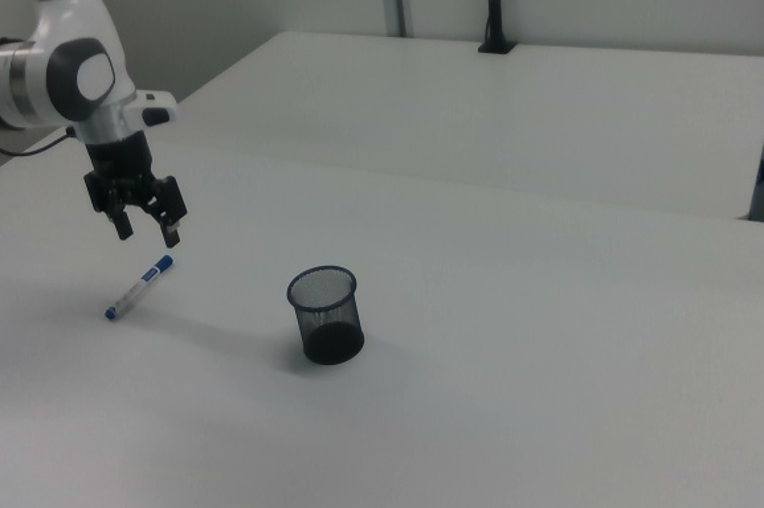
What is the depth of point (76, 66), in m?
0.89
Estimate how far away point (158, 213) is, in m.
1.08
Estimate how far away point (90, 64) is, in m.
0.91
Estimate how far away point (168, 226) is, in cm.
108.8
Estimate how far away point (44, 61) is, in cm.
87.7
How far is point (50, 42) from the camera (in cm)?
89.5
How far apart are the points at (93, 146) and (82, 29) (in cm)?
16.8
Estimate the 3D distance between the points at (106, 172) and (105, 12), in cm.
20.3
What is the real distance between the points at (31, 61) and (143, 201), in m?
0.25
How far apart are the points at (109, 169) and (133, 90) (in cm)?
10.7
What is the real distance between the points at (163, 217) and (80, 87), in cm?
23.9
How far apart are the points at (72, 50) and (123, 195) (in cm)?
24.7
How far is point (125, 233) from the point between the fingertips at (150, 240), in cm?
4.2
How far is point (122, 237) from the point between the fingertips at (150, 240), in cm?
4.3
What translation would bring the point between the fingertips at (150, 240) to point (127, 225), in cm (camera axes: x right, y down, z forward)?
-3.7, -2.0, 1.5
